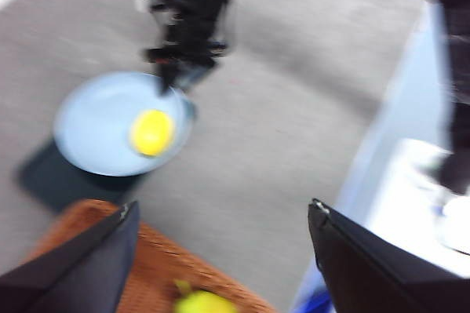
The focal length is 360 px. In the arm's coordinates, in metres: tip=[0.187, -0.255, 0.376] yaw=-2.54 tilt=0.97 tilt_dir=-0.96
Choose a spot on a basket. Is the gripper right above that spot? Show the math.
Basket: at (165, 282)
Where the gripper would land: below the picture
Gap right in the picture ≈ -0.087 m
Gap up in the picture ≈ 0.063 m
Picture right, in the arm's axes = (cos(yaw), sin(yaw)) = (cos(-2.54), sin(-2.54)) = (-0.824, -0.566)
Picture up, in the arm's axes = (-sin(yaw), cos(yaw)) = (0.566, -0.824)
Move = gap right · picture right + gap up · picture up = -0.087 · (-0.824, -0.566) + 0.063 · (0.566, -0.824) = (0.107, -0.003) m
New position = tip + move = (0.187, -0.255) + (0.107, -0.003) = (0.294, -0.258) m
Distance to move = √(0.107² + (-0.003)²) = 0.107 m
Lined up (within 0.02 m)? 0.107 ≥ 0.02, so no
